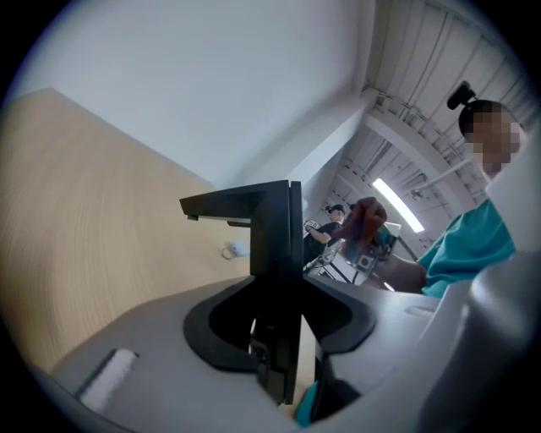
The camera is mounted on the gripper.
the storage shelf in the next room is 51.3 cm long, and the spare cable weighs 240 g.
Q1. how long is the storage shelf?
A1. 51.3 cm

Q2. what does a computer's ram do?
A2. it temporarily holds the data and programs the computer is using so they can be reached quickly.

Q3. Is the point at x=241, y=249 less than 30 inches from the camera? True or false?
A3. true

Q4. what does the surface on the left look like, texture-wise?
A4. it has a light tan wood-grain look.

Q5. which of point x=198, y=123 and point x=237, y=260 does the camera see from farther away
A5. point x=198, y=123

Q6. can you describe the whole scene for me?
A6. a black gripper sits in the middle of a tilted fisheye view, with a light wood-look surface and a plain pale wall to the left. on the right there's a person in a teal top with their face blurred out, and another person in dark clothes further back. a bright long light hangs under a white ceiling with beams.

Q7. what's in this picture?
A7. a tilted wide-angle view past a black gripper, with a wood-look surface on one side and people in a room on the other.

